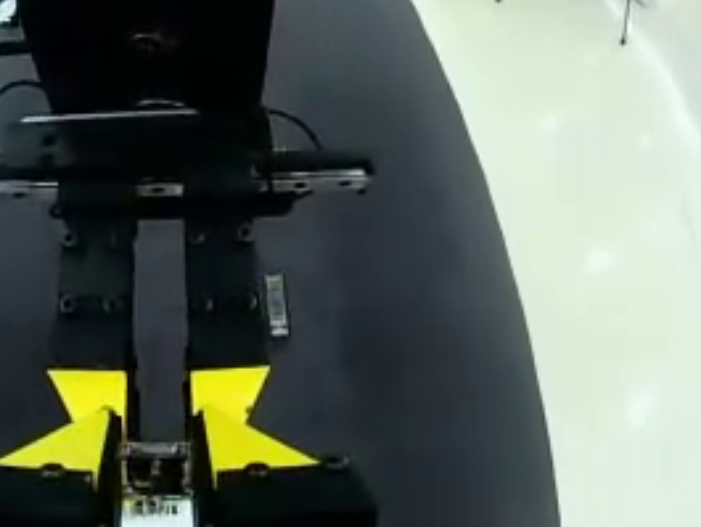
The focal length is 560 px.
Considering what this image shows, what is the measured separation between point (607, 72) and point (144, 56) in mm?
2368

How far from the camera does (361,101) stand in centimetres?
60.0

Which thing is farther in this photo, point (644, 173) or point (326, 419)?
point (644, 173)

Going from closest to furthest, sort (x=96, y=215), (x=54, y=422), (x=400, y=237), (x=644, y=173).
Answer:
(x=96, y=215) < (x=54, y=422) < (x=400, y=237) < (x=644, y=173)

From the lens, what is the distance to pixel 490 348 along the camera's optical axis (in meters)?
0.507

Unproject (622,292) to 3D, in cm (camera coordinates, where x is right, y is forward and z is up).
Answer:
(85.6, 158.4, -10.4)

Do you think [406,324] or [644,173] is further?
[644,173]

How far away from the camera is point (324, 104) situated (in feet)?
1.920

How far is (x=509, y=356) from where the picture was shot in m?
0.509

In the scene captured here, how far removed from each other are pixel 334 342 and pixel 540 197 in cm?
135.7

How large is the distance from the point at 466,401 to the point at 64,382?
15.93 inches

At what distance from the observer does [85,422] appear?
0.357 feet

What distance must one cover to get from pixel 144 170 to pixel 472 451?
1.312 feet

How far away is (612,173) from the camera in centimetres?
179.8

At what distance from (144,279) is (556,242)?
139.6 cm

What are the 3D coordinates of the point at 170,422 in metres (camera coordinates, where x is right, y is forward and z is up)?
(-0.134, 0.410, -0.127)

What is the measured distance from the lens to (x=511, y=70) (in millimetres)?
1903

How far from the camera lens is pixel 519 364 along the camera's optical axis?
1.666 ft

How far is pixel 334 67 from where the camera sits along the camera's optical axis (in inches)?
24.19

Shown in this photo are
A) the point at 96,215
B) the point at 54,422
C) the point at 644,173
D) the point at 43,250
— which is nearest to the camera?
the point at 96,215

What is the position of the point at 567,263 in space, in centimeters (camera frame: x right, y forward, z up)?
(65.1, 157.3, -1.2)

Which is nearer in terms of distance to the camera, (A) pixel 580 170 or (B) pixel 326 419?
(B) pixel 326 419

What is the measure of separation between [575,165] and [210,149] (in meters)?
1.818
